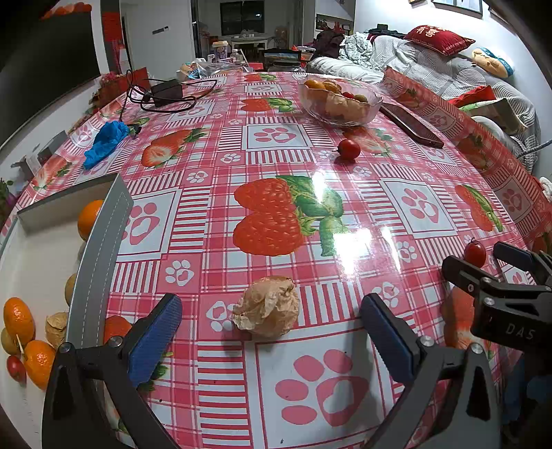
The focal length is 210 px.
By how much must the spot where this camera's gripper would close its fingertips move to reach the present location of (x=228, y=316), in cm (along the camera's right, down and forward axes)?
(-2.3, 0.8, -2.4)

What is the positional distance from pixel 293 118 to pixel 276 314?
10.29 inches

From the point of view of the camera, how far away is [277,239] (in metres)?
0.14

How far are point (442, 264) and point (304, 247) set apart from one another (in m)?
0.11

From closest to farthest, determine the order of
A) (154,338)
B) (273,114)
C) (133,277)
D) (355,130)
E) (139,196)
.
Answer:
(154,338) → (133,277) → (139,196) → (355,130) → (273,114)

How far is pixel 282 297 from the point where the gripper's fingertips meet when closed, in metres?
0.04

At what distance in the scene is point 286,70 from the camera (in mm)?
651

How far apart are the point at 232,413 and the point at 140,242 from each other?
127mm

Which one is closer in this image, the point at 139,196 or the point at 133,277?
the point at 133,277

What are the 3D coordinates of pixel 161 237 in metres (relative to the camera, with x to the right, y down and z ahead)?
(-0.078, 0.001, 0.137)

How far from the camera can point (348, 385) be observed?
0.08m

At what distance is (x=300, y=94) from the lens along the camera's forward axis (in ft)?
0.78

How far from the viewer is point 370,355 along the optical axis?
9.1 cm

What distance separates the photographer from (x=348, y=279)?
0.391 ft

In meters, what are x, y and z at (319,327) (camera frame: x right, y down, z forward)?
(0.026, 0.048, 0.103)

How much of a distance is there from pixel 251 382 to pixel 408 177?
0.23m

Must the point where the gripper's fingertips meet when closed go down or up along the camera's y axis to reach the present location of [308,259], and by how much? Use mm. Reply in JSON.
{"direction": "up", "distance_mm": 21}

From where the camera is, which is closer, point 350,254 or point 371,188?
point 350,254

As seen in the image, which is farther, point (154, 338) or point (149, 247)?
point (149, 247)

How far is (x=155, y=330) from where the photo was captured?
0.07 metres

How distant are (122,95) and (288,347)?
2.069ft

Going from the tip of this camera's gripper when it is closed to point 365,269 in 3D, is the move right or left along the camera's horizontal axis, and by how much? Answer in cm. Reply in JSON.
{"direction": "right", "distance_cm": 6.0}

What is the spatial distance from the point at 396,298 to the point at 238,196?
0.13m

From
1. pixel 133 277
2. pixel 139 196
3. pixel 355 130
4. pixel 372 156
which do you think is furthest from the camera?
pixel 355 130

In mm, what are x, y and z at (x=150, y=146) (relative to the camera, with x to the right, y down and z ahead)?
(-153, -114, 221)

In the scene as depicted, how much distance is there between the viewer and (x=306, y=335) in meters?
0.10

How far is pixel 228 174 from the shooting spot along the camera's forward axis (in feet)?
0.58
